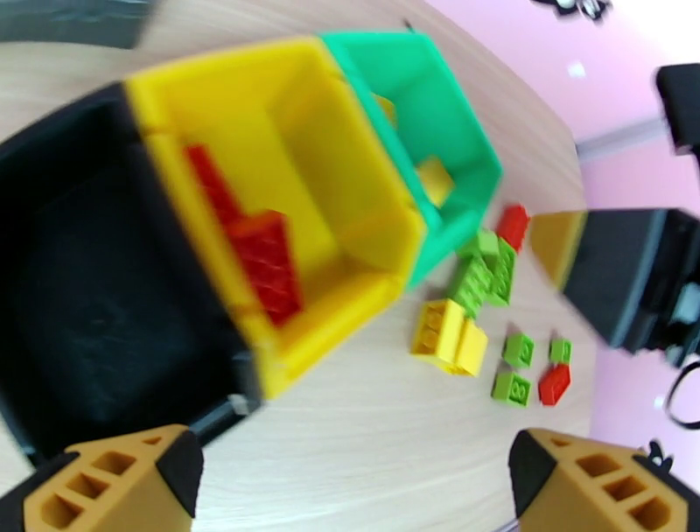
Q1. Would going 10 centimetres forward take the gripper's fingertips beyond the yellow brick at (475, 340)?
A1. No.

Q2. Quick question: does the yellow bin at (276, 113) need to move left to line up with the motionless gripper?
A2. No.

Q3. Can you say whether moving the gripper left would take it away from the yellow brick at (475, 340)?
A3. Yes.

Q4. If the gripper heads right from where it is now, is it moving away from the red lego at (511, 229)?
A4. No.

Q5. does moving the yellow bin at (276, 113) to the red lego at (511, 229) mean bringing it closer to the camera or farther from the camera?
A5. Farther.

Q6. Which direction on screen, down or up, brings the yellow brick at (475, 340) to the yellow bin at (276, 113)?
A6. Up.

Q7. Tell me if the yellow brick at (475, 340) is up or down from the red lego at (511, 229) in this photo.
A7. Down.

